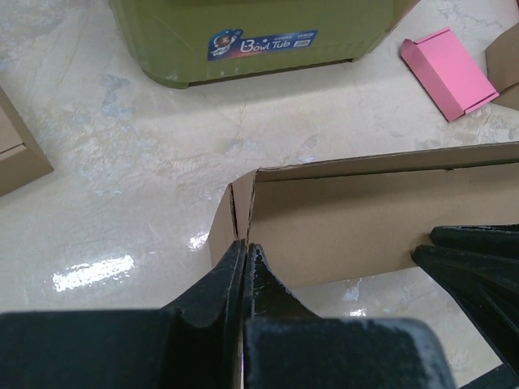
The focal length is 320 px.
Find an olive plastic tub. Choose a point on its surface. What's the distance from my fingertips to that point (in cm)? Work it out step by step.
Where the fingertips would meet: at (247, 249), depth ≈ 14.8 cm
Olive plastic tub: at (178, 40), depth ≈ 28.6 cm
Ahead = object depth − fingertip depth = 28.6 − 14.8 = 13.8 cm
Right of the fingertips ≈ -7.0 cm
Down from the fingertips ≈ -16.7 cm
Total distance = √(ahead² + right² + down²) = √(13.8² + (-7.0)² + (-16.7)²) = 22.8 cm
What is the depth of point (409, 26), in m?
0.50
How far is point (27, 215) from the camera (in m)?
0.31
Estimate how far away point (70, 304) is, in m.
0.29
